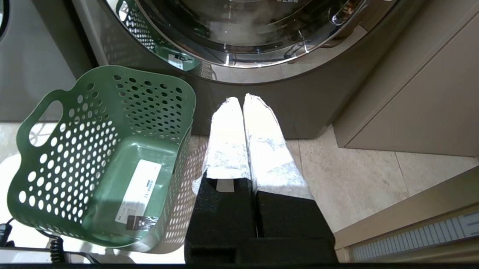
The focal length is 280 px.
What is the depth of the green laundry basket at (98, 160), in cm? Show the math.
Actual span ~ 43.0 cm
Opposite edges: (83, 239), (117, 66)
Apparent span = sqrt((117 - 83)**2 + (239 - 66)**2) = 176 px
Distance from the camera = focal length * actual span / apparent span = 280 * 43.0 / 176 = 68.4 cm
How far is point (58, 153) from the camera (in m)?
0.58
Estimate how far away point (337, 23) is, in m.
0.51
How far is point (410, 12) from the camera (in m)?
0.50
